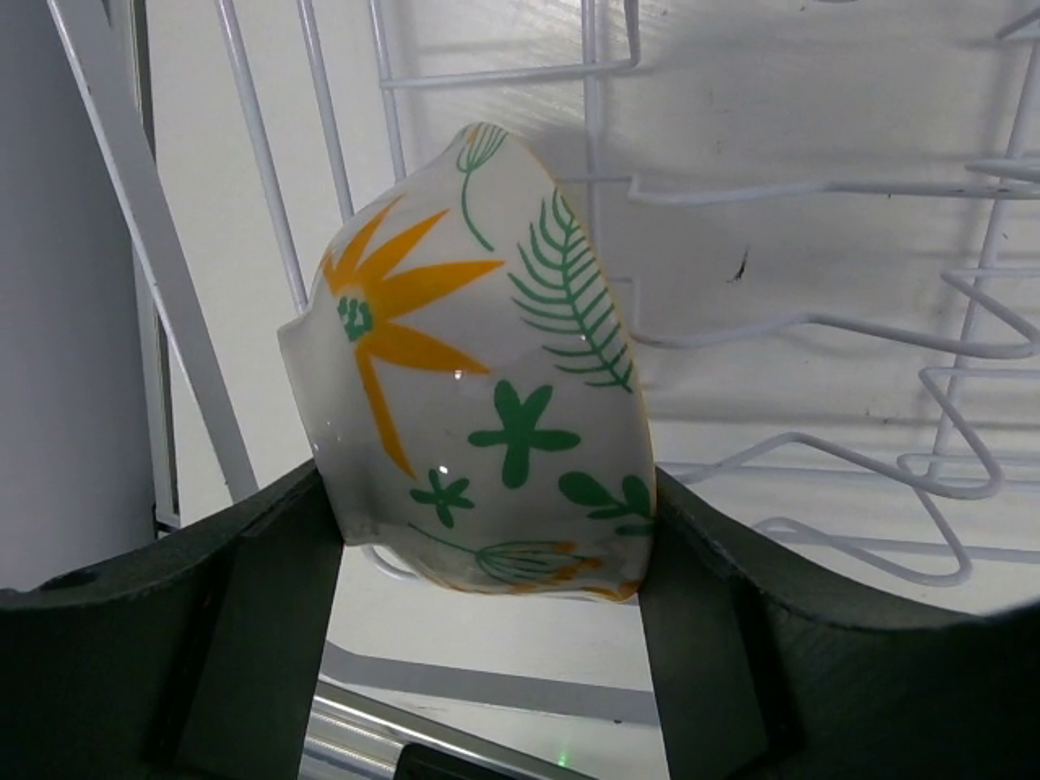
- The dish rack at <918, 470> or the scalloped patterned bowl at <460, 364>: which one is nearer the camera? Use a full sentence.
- Depth-wise, of the dish rack at <918, 470> and the scalloped patterned bowl at <460, 364>, the nearer is the scalloped patterned bowl.
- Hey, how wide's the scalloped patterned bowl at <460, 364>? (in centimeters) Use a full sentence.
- Side to side, the width of the scalloped patterned bowl at <460, 364> is about 6.2 cm.
